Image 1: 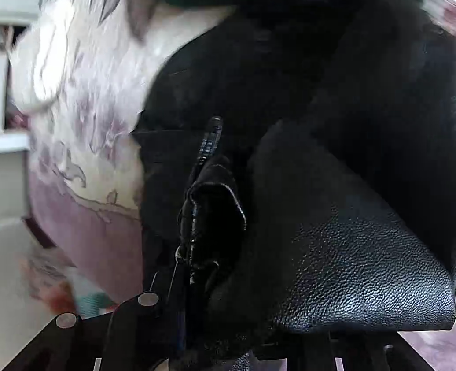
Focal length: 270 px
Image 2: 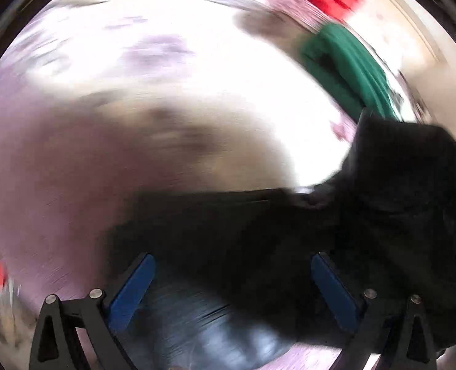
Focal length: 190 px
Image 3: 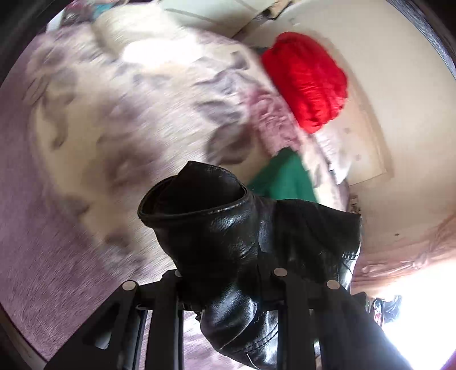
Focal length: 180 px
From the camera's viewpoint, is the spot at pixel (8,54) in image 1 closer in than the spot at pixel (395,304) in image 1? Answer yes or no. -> no
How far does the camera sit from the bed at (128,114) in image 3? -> approximately 26.5 centimetres
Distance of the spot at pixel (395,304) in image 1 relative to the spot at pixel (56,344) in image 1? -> approximately 9.7 centimetres
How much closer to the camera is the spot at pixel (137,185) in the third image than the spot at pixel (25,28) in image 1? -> 65.8 centimetres
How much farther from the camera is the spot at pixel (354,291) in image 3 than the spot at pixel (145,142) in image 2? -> 80.0 centimetres
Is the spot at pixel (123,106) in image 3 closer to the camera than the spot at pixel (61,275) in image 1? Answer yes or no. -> yes
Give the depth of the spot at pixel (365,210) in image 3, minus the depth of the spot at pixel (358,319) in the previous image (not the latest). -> 128.1 centimetres
